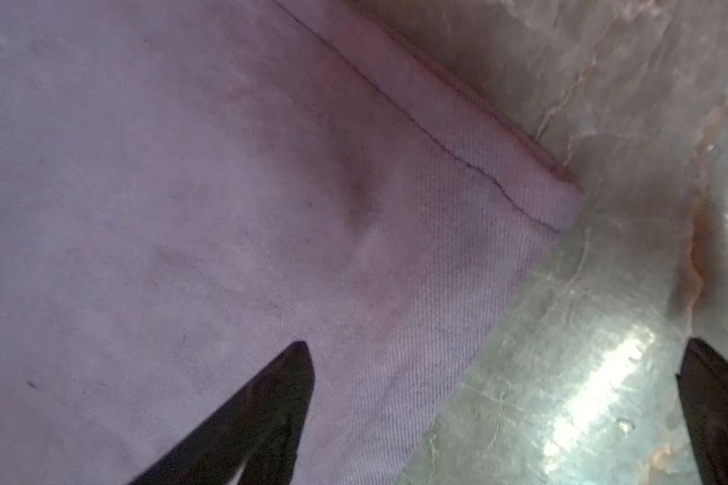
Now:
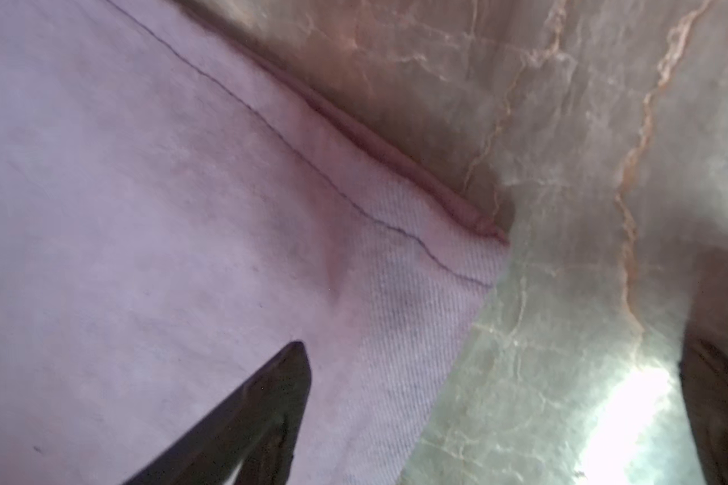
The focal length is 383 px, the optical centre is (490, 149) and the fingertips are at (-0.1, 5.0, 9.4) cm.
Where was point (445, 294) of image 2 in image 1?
[510, 238]
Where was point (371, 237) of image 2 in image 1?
[449, 174]
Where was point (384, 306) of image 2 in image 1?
[453, 244]
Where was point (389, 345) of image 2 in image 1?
[452, 284]
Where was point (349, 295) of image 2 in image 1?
[418, 231]
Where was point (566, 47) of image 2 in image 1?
[661, 2]
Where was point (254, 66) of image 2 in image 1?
out of view
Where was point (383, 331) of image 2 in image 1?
[449, 269]
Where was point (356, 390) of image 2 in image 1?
[410, 328]
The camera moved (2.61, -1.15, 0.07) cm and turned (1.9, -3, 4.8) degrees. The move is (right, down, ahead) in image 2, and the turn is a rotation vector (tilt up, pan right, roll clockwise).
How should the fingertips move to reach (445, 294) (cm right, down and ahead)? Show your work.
In image 1: (510, 238)
Lens distortion: small
Without the rotation = (510, 238) rotated by (-1.9, 3, -4.8) degrees = (538, 249)
Disparity in x = 538 − 445 = 93 px
Pixels from centre = 538 − 490 = 48 px
Depth = (focal length × move right − pixels from centre × move ahead) / disparity = (383 × 2.61 − 48 × 0.07) / 93 = (999.63 − 3.36) / 93 = 996.27 / 93 = 10.7 cm
Right of the camera ≈ -1.3 cm
Down from the camera ≈ 3.8 cm
Offset = (right, down, depth) − fingertips = (-1.3, 3.8, 10.7) − (-0.1, 5.0, 9.4) = (-1.2, -1.2, 1.3) cm
Would closing now pinch that exact spot? no
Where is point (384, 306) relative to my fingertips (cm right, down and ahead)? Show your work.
In image 1: (453, 244)
Lens distortion: small
Without the rotation = (453, 244) rotated by (-1.9, 3, -4.8) degrees = (482, 259)
Disparity in x = 482 − 384 = 98 px
Pixels from centre = 482 − 490 = -8 px
Depth = (focal length × move right − pixels from centre × move ahead) / disparity = (383 × 2.61 − (-8) × 0.07) / 98 = (999.63 − (-0.56)) / 98 = 1000.19 / 98 = 10.2 cm
Right of the camera ≈ -2.8 cm
Down from the camera ≈ 3.9 cm
Offset = (right, down, depth) − fingertips = (-2.8, 3.9, 10.2) − (-0.1, 5.0, 9.4) = (-2.7, -1.1, 0.8) cm
Would closing now pinch that exact spot? maybe
